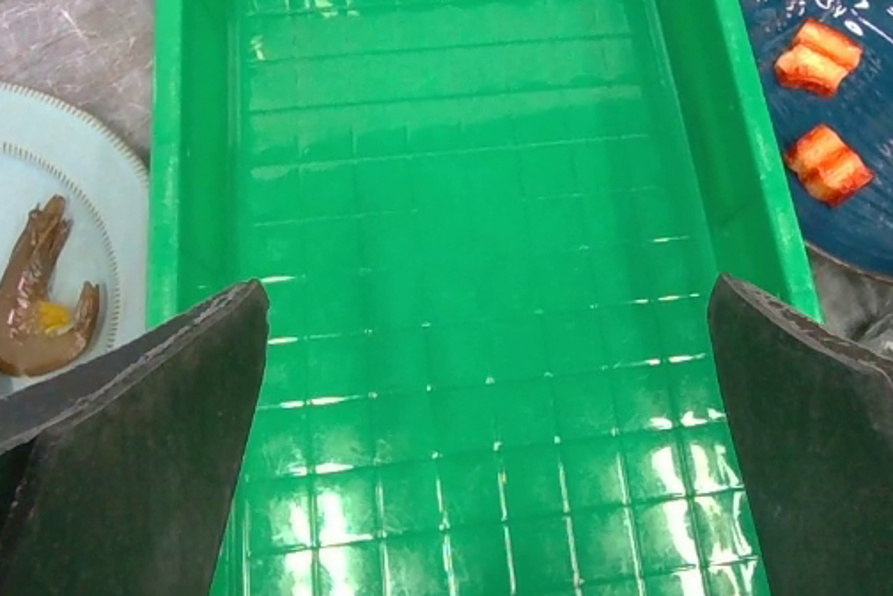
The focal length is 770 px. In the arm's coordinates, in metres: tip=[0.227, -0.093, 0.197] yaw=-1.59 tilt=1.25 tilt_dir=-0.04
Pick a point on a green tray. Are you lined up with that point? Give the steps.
Green tray: pixel (463, 137)
Spot straight below the gripper: (470, 408)
Gap right in the picture ≈ -0.004 m
Gap up in the picture ≈ 0.125 m
Picture right, in the arm's axes = (cos(yaw), sin(yaw)) = (cos(-1.59), sin(-1.59)) = (-0.019, -1.000)
Picture up, in the arm's axes = (-sin(yaw), cos(yaw)) = (1.000, -0.019)
Move = gap right × picture right + gap up × picture up = -0.004 × (-0.019, -1.000) + 0.125 × (1.000, -0.019) = (0.125, 0.002) m
Target = tip + move = (0.227, -0.093) + (0.125, 0.002) = (0.352, -0.091) m
Length of the move = √(0.125² + 0.002²) = 0.125 m
Lined up (within 0.02 m)? 0.125 ≥ 0.02, so no
